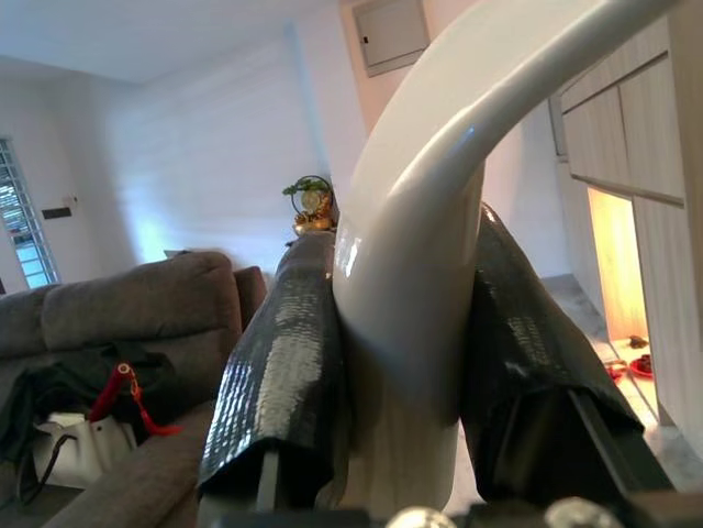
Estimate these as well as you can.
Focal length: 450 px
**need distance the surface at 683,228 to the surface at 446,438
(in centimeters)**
Approximately 117.5 centimeters

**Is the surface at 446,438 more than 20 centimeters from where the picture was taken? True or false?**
False

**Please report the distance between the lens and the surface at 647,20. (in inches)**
Approximately 3.3 inches

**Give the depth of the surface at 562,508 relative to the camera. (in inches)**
Approximately 3.1 inches

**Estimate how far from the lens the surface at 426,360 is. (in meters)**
Approximately 0.066 meters

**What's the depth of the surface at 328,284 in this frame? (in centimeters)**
Approximately 7.2 centimeters

